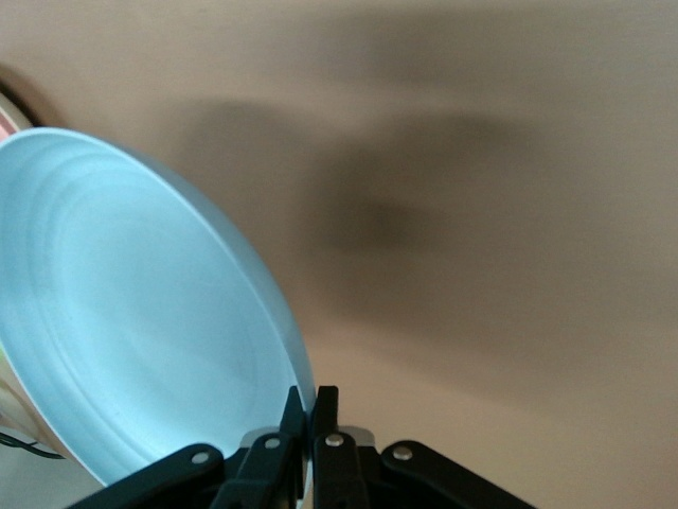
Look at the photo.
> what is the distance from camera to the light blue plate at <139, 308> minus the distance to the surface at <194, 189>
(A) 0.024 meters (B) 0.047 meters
(B) 0.047 meters
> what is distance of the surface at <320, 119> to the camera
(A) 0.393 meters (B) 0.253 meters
(B) 0.253 meters
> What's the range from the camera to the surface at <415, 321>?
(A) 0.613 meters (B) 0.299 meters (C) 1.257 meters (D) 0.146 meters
(B) 0.299 meters
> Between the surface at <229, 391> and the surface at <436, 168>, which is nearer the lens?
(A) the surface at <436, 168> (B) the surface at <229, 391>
(B) the surface at <229, 391>
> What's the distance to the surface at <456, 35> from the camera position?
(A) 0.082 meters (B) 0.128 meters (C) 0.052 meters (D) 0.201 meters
(D) 0.201 meters
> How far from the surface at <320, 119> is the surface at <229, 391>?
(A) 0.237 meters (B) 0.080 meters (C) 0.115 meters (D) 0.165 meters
(D) 0.165 meters
